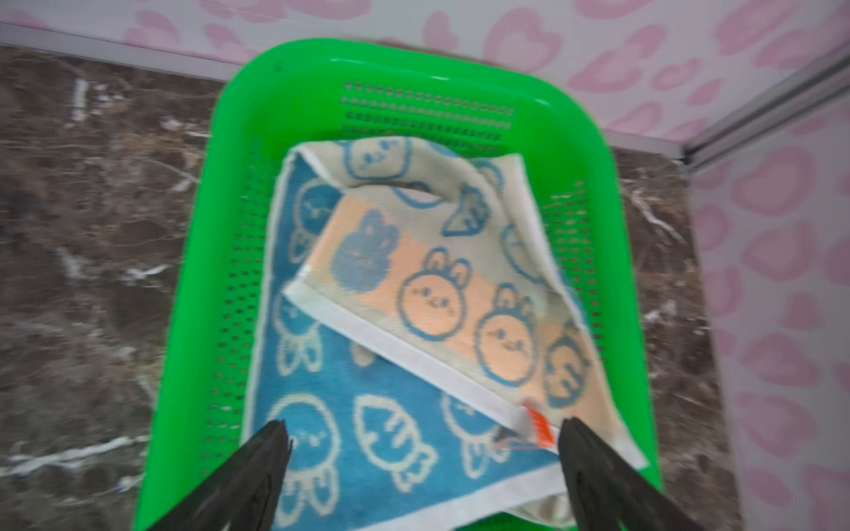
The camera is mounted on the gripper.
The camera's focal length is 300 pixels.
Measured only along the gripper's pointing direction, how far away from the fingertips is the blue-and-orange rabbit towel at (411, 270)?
Around 0.130 m forward.
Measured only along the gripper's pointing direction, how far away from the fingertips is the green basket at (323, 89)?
Around 0.179 m forward.
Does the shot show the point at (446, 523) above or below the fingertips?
The point at (446, 523) appears below the fingertips in the shot.
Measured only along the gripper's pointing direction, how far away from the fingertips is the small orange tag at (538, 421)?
Around 0.067 m forward.
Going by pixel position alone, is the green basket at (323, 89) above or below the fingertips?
The green basket at (323, 89) appears above the fingertips in the image.
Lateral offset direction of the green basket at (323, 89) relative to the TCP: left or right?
Pretty sure it's left.
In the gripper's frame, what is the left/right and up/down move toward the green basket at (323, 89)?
Go 0.067 m left and 0.097 m up.
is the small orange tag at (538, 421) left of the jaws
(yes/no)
No.
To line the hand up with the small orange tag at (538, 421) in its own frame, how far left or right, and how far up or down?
Go 0.076 m right and 0.083 m down.
